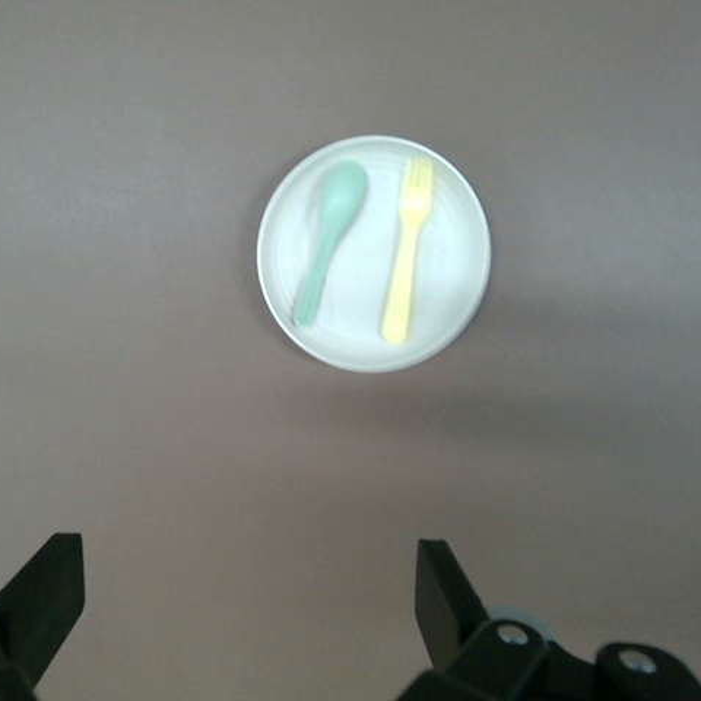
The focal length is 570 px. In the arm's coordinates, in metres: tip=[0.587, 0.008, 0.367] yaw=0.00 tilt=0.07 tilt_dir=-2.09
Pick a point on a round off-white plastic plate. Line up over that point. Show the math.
Round off-white plastic plate: pixel (451, 269)
Spot straight below the gripper: (289, 364)
Offset right in the picture ≈ 0.148 m
Offset up in the picture ≈ 0.085 m
Picture right, in the arm's axes = (cos(yaw), sin(yaw)) = (cos(0.00), sin(0.00)) = (1.000, 0.000)
Picture up, in the arm's axes = (-sin(yaw), cos(yaw)) = (0.000, 1.000)
Move = offset right × picture right + offset up × picture up = 0.148 × (1.000, 0.000) + 0.085 × (0.000, 1.000) = (0.148, 0.085) m
New position = tip + move = (0.587, 0.008) + (0.148, 0.085) = (0.735, 0.093) m
Length of the move = √(0.148² + 0.085²) = 0.171 m
Lined up already (within 0.02 m)? 0.171 ≥ 0.02, so no
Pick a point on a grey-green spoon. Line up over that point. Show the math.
Grey-green spoon: pixel (345, 181)
Spot straight below the gripper: (289, 364)
Offset right in the picture ≈ 0.052 m
Offset up in the picture ≈ 0.161 m
Picture right, in the arm's axes = (cos(yaw), sin(yaw)) = (cos(0.00), sin(0.00)) = (1.000, 0.000)
Picture up, in the arm's axes = (-sin(yaw), cos(yaw)) = (0.000, 1.000)
Move = offset right × picture right + offset up × picture up = 0.052 × (1.000, 0.000) + 0.161 × (0.000, 1.000) = (0.052, 0.161) m
New position = tip + move = (0.587, 0.008) + (0.052, 0.161) = (0.639, 0.169) m
Length of the move = √(0.052² + 0.161²) = 0.169 m
Lined up already (within 0.02 m)? 0.169 ≥ 0.02, so no
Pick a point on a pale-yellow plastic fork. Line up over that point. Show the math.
Pale-yellow plastic fork: pixel (416, 196)
Spot straight below the gripper: (289, 364)
Offset right in the picture ≈ 0.114 m
Offset up in the picture ≈ 0.148 m
Picture right, in the arm's axes = (cos(yaw), sin(yaw)) = (cos(0.00), sin(0.00)) = (1.000, 0.000)
Picture up, in the arm's axes = (-sin(yaw), cos(yaw)) = (0.000, 1.000)
Move = offset right × picture right + offset up × picture up = 0.114 × (1.000, 0.000) + 0.148 × (0.000, 1.000) = (0.114, 0.148) m
New position = tip + move = (0.587, 0.008) + (0.114, 0.148) = (0.701, 0.156) m
Length of the move = √(0.114² + 0.148²) = 0.187 m
Lined up already (within 0.02 m)? 0.187 ≥ 0.02, so no
